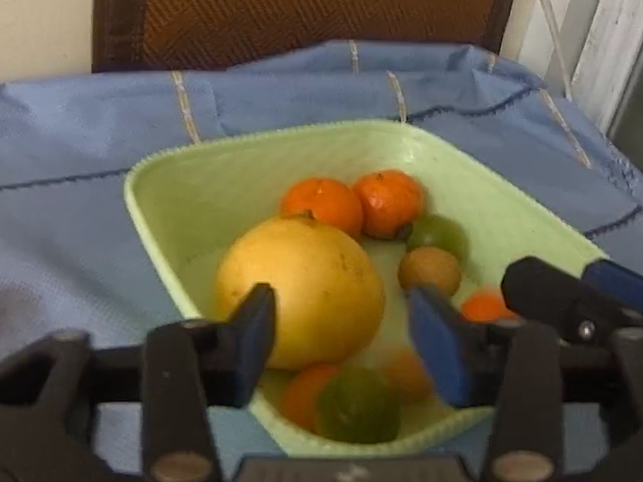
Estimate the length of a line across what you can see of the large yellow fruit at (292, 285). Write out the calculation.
Real span ≈ 5.9 cm
Edges: (242, 236), (359, 349)
Span in pixels = √((359 - 242)² + (349 - 236)²) = 163 px
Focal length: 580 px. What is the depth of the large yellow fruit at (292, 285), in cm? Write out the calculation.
Distance = focal length · real span / span in pixels = 580 · 5.9 / 163 = 21.0 cm
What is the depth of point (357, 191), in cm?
30.4
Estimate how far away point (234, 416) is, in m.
0.20
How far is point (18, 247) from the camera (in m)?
0.25
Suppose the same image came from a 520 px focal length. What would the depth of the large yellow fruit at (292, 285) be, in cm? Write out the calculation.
Distance = focal length · real span / span in pixels = 520 · 5.9 / 163 = 18.8 cm
